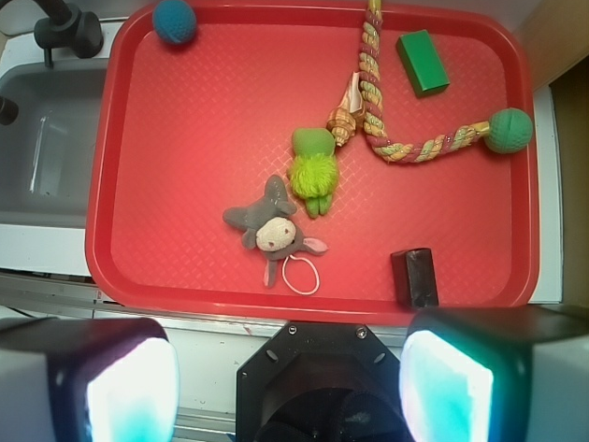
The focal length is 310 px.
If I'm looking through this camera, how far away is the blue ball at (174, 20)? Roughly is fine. Its depth is about 0.29 metres.
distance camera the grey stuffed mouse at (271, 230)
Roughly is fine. That's 0.25 metres.
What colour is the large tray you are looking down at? Red.
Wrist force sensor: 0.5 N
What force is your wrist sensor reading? My wrist force sensor reads 0.5 N.
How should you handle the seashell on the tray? Grip it gently around its body, since a shell can chip or crack if squeezed hard.
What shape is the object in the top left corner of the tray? It is round, like a ball.
